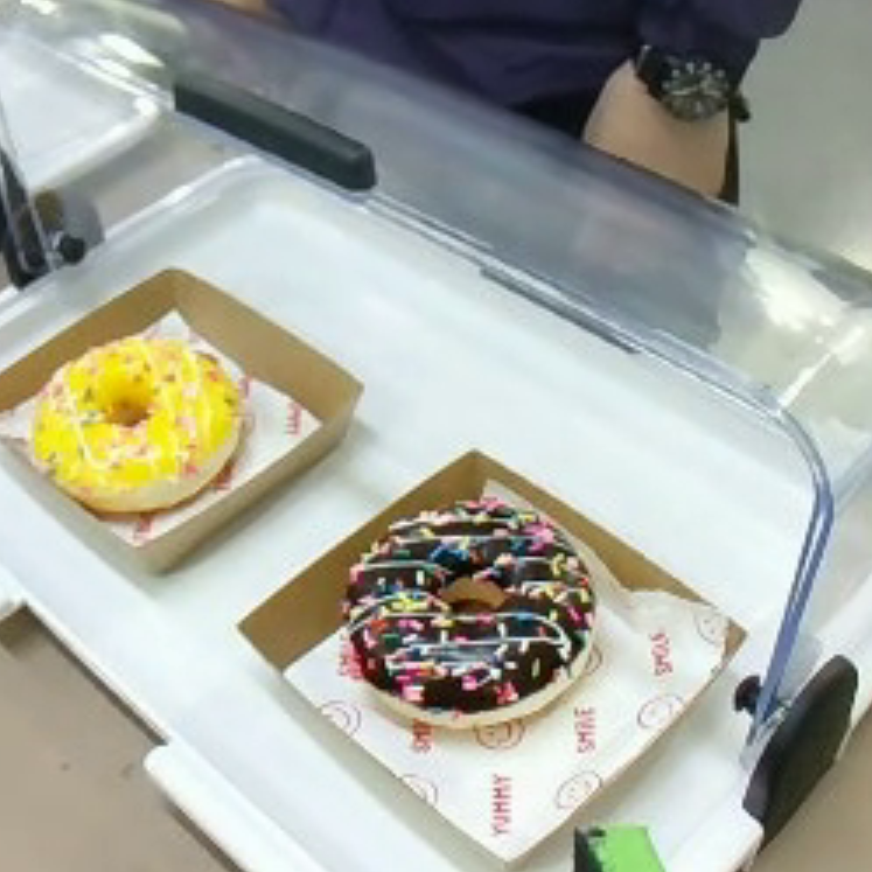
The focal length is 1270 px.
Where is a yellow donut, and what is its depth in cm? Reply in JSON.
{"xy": [141, 418], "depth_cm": 56.5}
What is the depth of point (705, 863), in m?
0.39
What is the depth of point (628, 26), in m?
0.77
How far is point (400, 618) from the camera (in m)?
0.46
